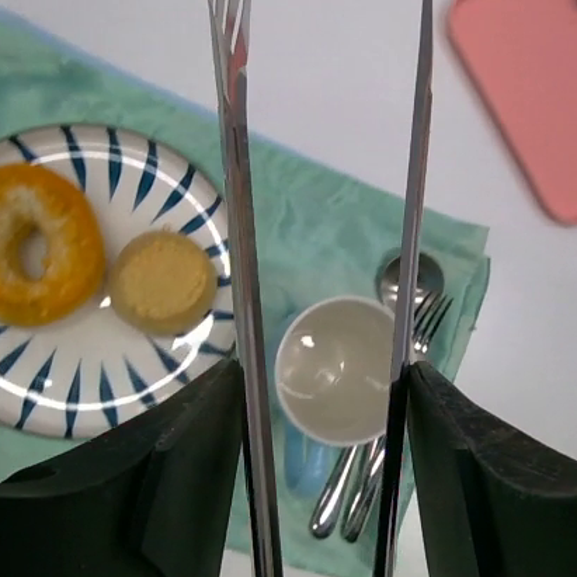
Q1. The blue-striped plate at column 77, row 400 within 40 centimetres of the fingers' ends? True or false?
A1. True.

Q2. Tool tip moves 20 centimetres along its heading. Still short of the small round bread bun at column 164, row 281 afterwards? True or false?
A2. False.

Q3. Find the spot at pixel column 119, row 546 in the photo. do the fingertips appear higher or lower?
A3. Higher.

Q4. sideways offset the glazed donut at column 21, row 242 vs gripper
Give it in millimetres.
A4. Left 190 millimetres.

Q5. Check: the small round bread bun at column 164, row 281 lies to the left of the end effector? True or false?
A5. True.

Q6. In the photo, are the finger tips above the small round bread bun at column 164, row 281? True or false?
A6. False.

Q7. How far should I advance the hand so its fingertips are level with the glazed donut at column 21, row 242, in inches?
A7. About 6.2 inches.

